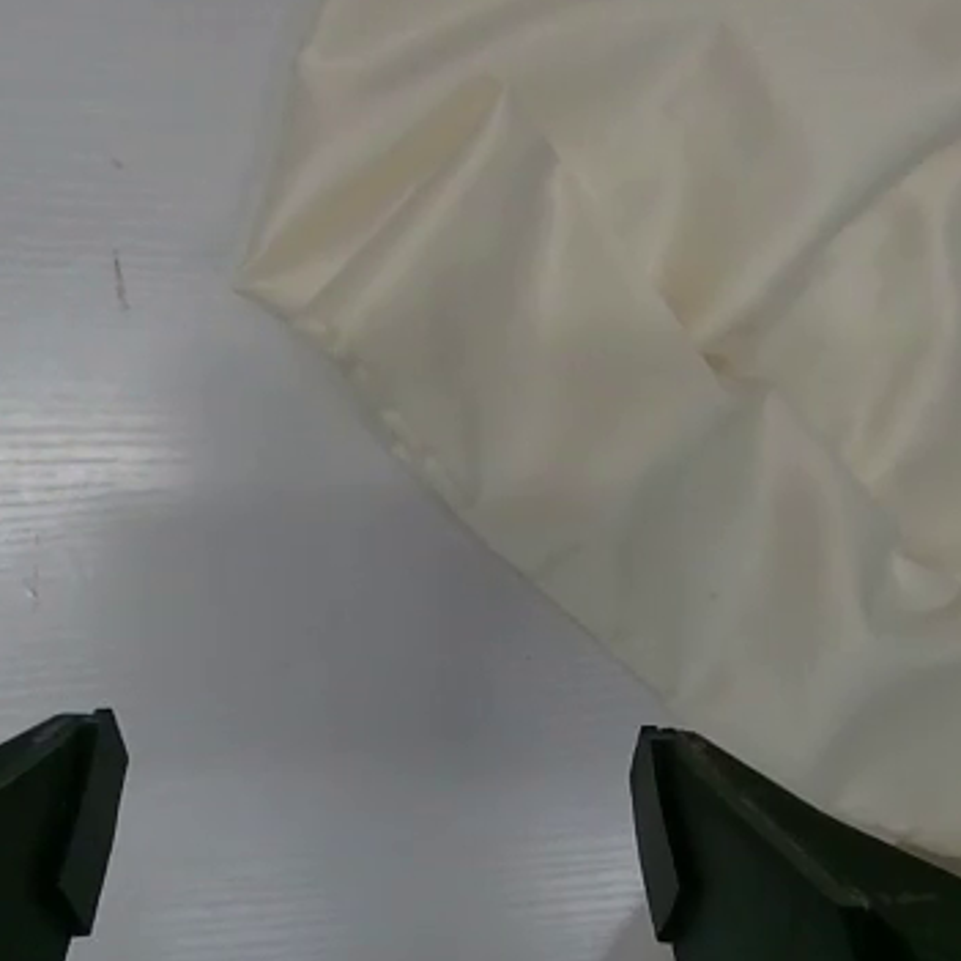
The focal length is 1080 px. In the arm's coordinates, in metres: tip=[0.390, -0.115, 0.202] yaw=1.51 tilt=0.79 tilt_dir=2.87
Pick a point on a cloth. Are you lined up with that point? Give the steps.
Cloth: at (825, 308)
Going straight down, the gripper lands at: (274, 614)
Gap right in the image: about 0.175 m
Gap up in the image: about 0.097 m
Image right, in the arm's axes = (cos(yaw), sin(yaw)) = (cos(1.51), sin(1.51)) = (0.061, 0.998)
Image up, in the arm's axes = (-sin(yaw), cos(yaw)) = (-0.998, 0.061)
Move = gap right * image right + gap up * image up = 0.175 * (0.061, 0.998) + 0.097 * (-0.998, 0.061) = (-0.086, 0.181) m
Target = tip + move = (0.390, -0.115) + (-0.086, 0.181) = (0.304, 0.066) m
Distance to move = sqrt((-0.086)^2 + 0.181^2) = 0.200 m
Lined up (within 0.02 m)? 0.200 >= 0.02, so no
